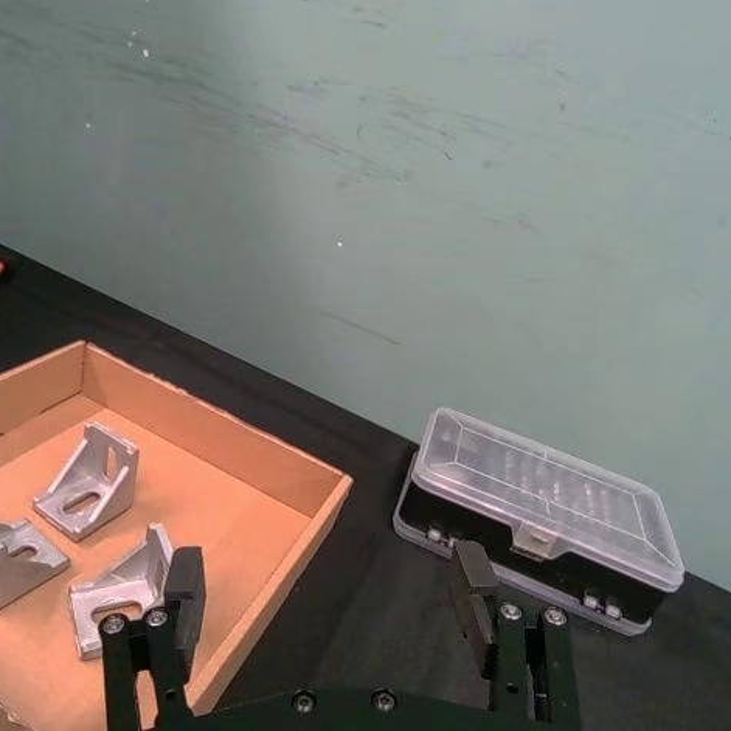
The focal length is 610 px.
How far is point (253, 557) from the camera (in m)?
0.331
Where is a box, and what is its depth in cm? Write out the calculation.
Pixel: (573, 533)
Edges: (413, 465), (682, 580)
Span in pixels = sqrt((682 - 413)**2 + (580 - 465)**2) = 293 px
True span ~ 15.6 cm
Depth = focal length * true span / span in pixels = 610 * 15.6 / 293 = 32.5 cm
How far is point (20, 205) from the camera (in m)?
0.962
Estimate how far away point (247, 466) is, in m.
0.379
